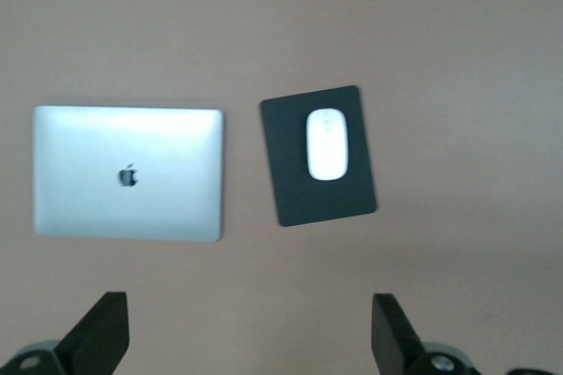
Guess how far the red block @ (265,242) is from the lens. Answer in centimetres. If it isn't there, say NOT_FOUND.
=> NOT_FOUND
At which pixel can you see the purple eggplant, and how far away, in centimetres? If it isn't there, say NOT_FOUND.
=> NOT_FOUND
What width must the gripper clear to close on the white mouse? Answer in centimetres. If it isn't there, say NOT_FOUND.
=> roughly 6.5cm
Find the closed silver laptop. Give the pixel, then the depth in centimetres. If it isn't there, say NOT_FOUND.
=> (128,173), 66.8cm
